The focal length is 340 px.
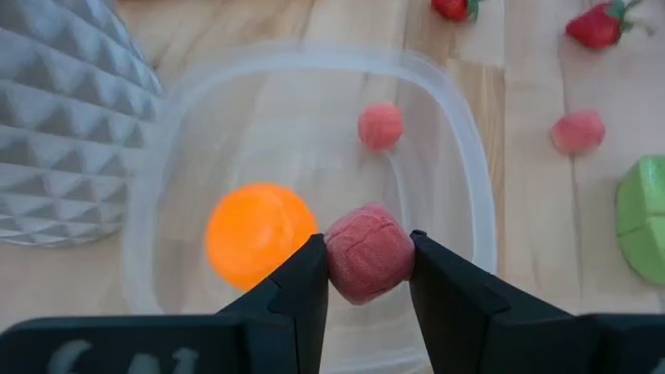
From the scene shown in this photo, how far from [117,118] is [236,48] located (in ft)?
0.431

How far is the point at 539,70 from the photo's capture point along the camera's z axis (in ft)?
0.839

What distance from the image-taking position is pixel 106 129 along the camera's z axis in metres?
0.149

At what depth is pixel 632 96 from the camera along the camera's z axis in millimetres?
248

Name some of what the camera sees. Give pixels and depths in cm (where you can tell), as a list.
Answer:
- clear tupperware (469, 165)
- orange ball (260, 234): 14.9 cm
- white patterned plant pot (57, 135): 13.1 cm
- small pink-red toy fruit (370, 252): 9.2 cm

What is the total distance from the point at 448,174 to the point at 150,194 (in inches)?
6.90

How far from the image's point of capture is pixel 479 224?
0.591 ft

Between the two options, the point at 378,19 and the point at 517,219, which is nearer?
the point at 517,219

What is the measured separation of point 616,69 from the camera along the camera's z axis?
25.8cm

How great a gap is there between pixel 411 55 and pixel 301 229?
174mm

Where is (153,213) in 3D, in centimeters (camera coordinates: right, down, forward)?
(-9.3, 1.2, 17.1)

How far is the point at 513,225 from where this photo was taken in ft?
0.677

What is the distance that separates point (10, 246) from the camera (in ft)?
0.637

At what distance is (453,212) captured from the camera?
20.8cm

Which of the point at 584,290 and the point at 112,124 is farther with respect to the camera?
the point at 584,290

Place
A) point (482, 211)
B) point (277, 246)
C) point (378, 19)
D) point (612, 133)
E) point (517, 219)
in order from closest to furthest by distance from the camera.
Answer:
point (277, 246) < point (482, 211) < point (517, 219) < point (612, 133) < point (378, 19)

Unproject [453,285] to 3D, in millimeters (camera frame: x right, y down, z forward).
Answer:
(25, 20, 71)

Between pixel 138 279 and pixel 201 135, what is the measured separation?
9.7 centimetres
